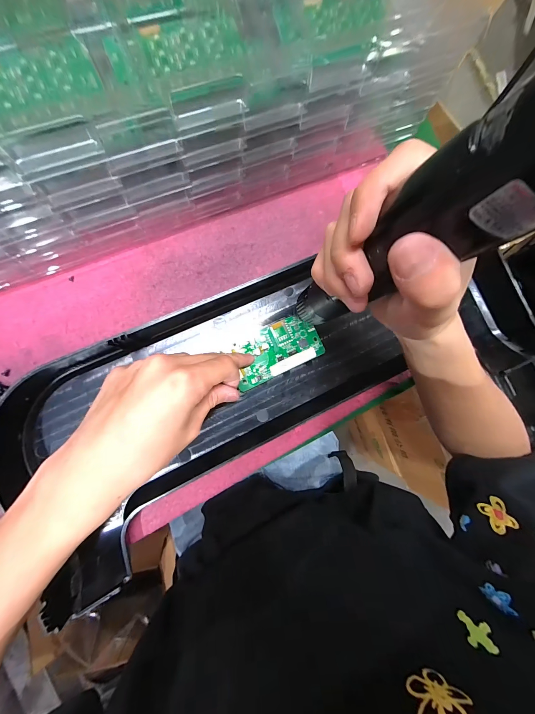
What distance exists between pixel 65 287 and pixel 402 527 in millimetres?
410

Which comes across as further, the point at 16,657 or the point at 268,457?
the point at 16,657

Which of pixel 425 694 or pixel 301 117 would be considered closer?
pixel 425 694

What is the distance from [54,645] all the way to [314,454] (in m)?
0.919

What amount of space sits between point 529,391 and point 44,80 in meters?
0.871

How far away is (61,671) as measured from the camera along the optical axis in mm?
766

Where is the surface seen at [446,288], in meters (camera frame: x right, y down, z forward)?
(0.069, -0.026, 0.110)

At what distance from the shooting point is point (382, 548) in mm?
298

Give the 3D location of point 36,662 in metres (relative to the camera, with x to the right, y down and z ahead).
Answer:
(-0.591, 0.783, 0.730)

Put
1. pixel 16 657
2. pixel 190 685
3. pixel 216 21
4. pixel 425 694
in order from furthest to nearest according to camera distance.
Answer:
pixel 16 657, pixel 190 685, pixel 216 21, pixel 425 694

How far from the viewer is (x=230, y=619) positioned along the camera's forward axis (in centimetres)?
28.0

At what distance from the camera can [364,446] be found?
0.998 m

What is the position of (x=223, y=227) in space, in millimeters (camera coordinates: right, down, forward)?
(-45, -133, 294)

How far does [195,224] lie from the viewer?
0.953ft

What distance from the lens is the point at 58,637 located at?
0.740 meters

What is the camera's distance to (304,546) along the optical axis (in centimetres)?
33.1

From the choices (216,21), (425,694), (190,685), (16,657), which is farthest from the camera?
(16,657)

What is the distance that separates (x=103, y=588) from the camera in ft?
0.782

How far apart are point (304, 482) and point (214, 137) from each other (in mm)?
457

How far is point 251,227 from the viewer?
30.1 cm

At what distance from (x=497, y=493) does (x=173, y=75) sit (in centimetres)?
40.5

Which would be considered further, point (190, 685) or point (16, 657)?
point (16, 657)

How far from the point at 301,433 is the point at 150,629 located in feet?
0.834
